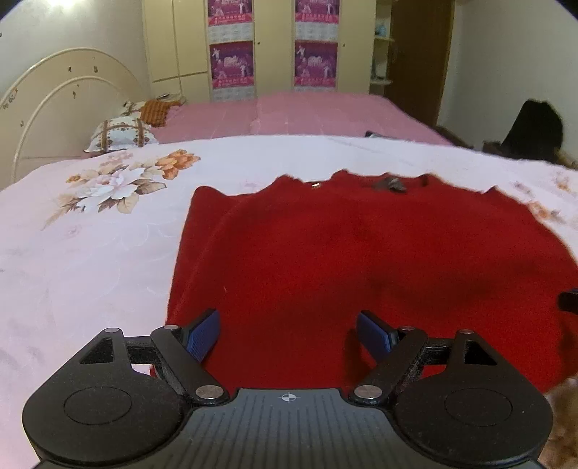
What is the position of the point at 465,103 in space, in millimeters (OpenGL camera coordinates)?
(1997, 1674, -2295)

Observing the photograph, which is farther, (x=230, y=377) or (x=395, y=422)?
(x=230, y=377)

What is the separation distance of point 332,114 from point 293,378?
135.3cm

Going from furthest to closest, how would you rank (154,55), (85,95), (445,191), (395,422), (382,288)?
1. (154,55)
2. (85,95)
3. (445,191)
4. (382,288)
5. (395,422)

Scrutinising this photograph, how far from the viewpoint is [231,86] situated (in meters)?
2.037

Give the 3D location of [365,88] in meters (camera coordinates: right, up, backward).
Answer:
(0.689, 1.511, -2.160)

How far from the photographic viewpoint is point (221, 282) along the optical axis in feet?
0.562

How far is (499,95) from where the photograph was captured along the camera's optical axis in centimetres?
174.9

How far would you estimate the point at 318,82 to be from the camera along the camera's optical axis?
2093 mm

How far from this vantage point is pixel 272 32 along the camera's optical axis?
68.09 inches

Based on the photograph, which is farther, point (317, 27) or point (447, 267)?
point (317, 27)

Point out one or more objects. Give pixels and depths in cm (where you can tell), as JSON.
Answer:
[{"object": "white floral bedsheet", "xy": [90, 253], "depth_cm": 22.3}, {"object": "small dark tag", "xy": [390, 185], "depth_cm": 29.8}, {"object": "pink bed", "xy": [307, 115], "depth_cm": 120.8}, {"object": "cream headboard", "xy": [61, 101]}, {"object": "red knitted garment", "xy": [361, 253], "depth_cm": 19.1}, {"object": "wardrobe", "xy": [275, 43], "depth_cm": 180.8}]

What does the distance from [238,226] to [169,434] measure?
17.6cm

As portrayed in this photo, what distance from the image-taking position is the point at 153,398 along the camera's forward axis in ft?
0.175

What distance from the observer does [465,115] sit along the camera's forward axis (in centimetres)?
235.9

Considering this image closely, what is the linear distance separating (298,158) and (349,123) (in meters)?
0.949

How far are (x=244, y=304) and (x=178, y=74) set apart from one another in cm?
252.4

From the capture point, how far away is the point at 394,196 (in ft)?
0.872
